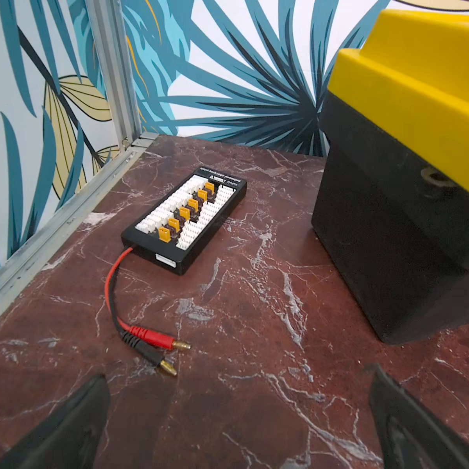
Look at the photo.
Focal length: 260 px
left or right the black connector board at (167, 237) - Left
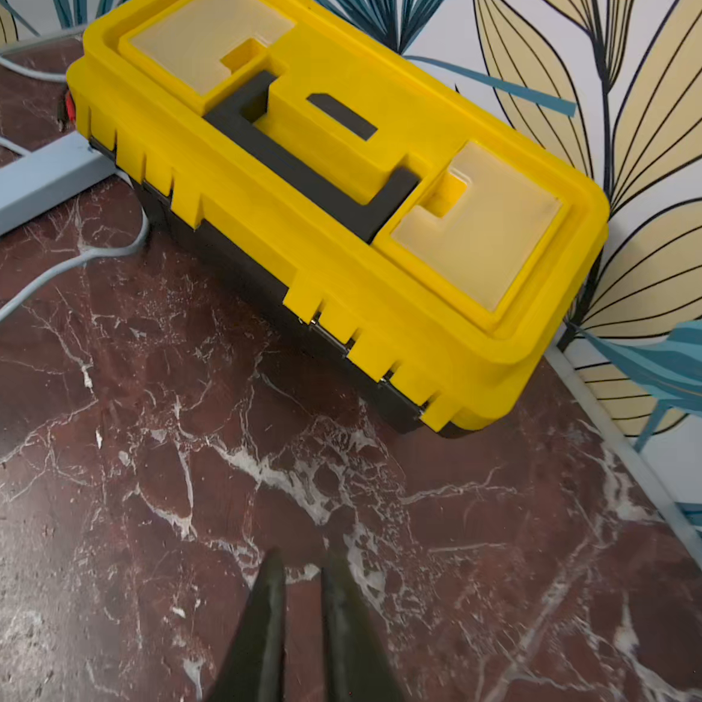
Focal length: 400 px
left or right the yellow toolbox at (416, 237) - Right
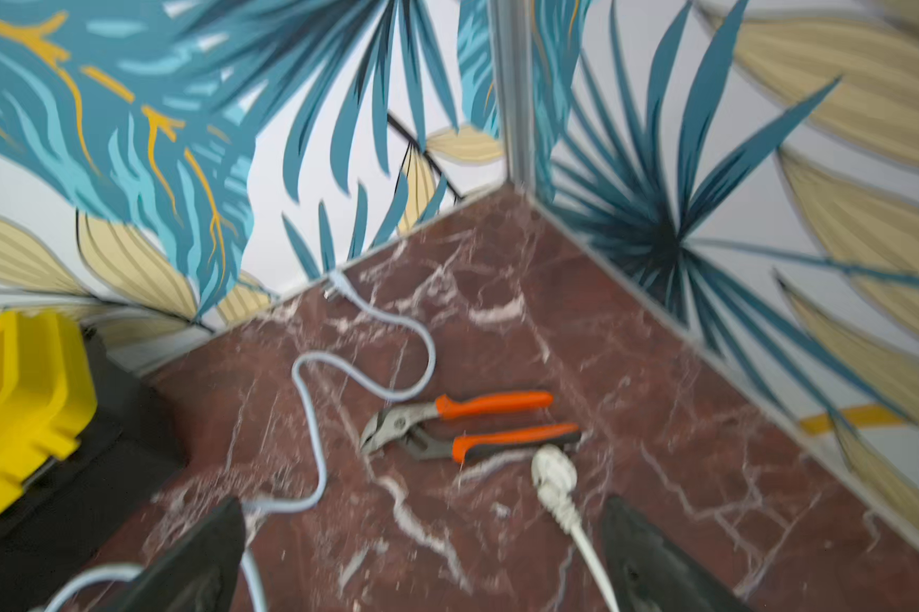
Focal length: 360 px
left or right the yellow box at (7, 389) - Left
